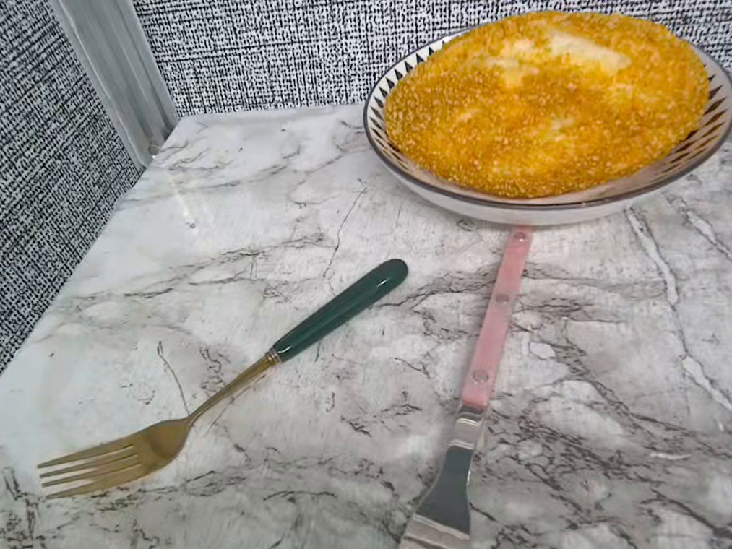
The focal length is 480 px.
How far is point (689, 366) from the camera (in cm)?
20.5
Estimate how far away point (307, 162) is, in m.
0.344
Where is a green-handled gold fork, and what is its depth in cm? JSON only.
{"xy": [220, 399], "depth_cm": 22.8}
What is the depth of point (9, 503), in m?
0.212
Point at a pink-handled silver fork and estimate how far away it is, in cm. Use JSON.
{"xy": [465, 469], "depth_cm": 18.9}
